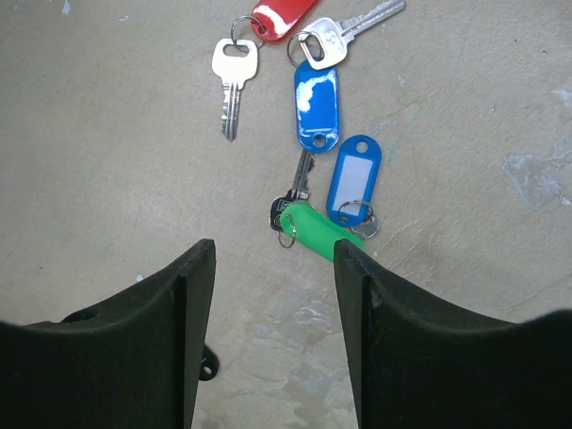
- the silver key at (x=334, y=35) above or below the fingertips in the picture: Above
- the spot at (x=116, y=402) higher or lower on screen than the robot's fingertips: Lower
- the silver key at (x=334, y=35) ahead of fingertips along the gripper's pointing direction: 101 mm
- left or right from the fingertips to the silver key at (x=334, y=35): Right
